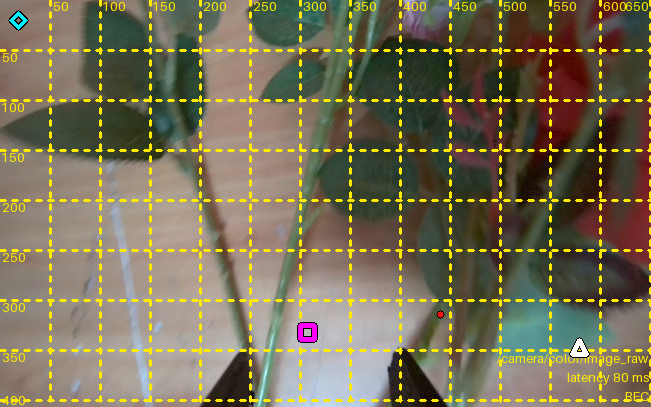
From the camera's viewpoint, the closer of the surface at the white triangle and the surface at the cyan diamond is the surface at the white triangle.
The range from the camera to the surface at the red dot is 131 mm.
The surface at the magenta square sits 143 mm from the camera.
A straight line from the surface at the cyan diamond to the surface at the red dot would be 291 mm long.
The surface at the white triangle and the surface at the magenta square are 112 mm apart.
